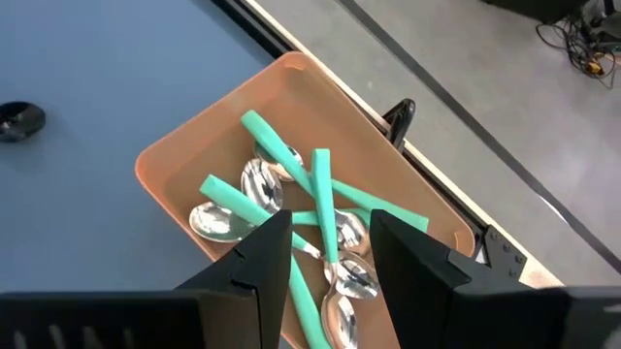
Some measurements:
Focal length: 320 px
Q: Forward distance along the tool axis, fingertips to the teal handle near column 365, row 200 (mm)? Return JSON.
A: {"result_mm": 196}
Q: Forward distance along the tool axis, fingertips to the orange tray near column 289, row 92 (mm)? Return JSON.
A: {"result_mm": 259}
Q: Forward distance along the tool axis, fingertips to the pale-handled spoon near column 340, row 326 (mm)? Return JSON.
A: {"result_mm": 127}
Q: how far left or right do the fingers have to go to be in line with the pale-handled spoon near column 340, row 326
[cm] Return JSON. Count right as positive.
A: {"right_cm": 1.9}
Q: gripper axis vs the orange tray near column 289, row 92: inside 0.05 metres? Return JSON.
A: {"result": true}
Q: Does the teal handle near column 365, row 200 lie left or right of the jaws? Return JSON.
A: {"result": "right"}
